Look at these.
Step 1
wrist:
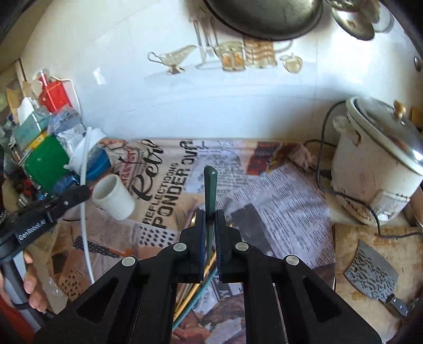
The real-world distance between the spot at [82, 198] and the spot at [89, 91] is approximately 0.519 meters.
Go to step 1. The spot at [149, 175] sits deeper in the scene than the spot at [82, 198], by 0.335 meters.
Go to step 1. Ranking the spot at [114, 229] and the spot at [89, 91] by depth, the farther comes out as the spot at [89, 91].
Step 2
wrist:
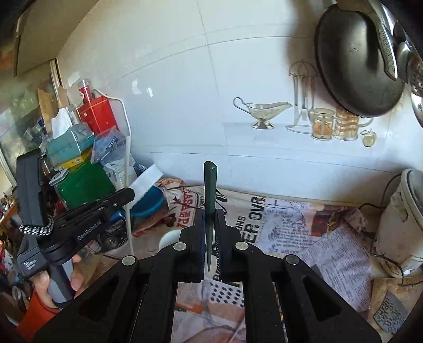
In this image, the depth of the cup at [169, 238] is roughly 0.367 meters.
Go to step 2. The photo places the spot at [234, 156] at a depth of 0.442 meters.
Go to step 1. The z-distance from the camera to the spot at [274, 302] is 0.041 meters.
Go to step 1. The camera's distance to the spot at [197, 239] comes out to 0.084 meters.
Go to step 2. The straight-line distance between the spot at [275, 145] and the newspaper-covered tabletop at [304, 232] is 0.258 meters.
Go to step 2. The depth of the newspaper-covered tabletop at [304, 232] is 0.378 meters.
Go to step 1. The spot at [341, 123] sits 0.225 meters from the camera.
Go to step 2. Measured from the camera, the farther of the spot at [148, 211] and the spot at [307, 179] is the spot at [148, 211].
